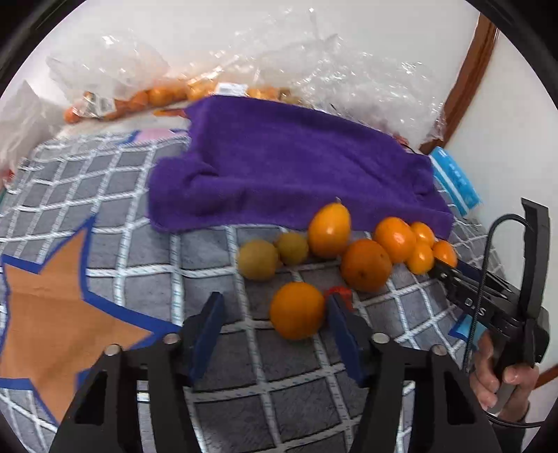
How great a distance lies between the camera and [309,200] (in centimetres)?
15.4

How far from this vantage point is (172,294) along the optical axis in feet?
0.372

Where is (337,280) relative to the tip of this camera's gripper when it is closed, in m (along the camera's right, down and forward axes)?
(0.047, -0.006, 0.025)

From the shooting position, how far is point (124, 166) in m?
0.168

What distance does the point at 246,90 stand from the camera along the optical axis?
27.7 cm

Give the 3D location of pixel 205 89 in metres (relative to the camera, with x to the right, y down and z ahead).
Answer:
(-0.117, -0.257, 0.280)

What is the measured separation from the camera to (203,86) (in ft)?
0.919

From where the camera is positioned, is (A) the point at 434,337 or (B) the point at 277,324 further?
(A) the point at 434,337

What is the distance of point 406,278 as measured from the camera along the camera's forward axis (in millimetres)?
175

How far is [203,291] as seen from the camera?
12.3cm

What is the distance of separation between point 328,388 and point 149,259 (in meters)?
0.137

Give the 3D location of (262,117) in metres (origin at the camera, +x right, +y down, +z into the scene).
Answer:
(-0.018, -0.175, 0.266)

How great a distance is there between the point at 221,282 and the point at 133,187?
0.121m

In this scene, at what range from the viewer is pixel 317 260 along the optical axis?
6.37 inches

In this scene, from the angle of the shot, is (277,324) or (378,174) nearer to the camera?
(277,324)

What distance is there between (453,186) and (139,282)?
1.665 ft

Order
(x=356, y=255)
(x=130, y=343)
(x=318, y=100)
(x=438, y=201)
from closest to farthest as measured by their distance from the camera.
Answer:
(x=130, y=343)
(x=356, y=255)
(x=438, y=201)
(x=318, y=100)

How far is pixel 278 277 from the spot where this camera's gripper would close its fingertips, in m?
0.017

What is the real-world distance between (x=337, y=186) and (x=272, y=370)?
192 mm

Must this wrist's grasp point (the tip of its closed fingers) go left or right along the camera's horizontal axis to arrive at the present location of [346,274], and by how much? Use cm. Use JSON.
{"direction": "right", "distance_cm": 5.2}

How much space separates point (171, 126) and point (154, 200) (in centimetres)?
17.4

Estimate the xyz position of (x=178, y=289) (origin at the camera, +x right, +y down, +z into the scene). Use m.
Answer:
(-0.058, 0.028, 0.116)

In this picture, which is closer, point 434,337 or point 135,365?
point 135,365

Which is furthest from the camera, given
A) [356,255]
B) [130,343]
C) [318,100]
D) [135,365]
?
[318,100]

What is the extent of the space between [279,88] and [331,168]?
20.8 cm

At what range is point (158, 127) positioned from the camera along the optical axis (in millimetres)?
222

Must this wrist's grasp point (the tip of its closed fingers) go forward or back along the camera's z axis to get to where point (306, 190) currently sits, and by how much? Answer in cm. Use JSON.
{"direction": "forward", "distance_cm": 2.0}
